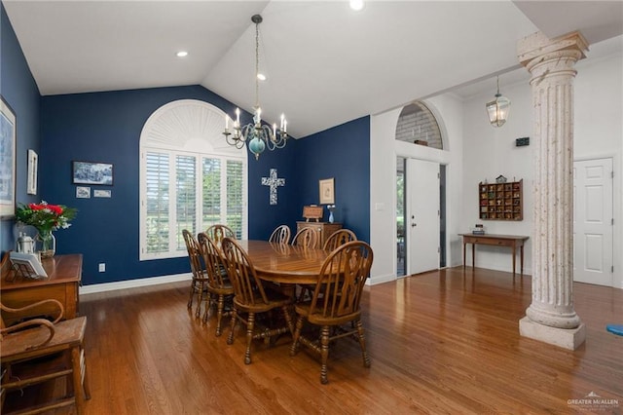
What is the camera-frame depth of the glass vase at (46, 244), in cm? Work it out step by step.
Edge pixels: (46, 232), (46, 257)
Actual size across the view: about 24.4 cm
Size in the image = 257 - 232 = 25 px
Focal length: about 310 px
Depth = focal length * actual size / size in the image = 310 * 24.4 / 25 = 302.6 cm
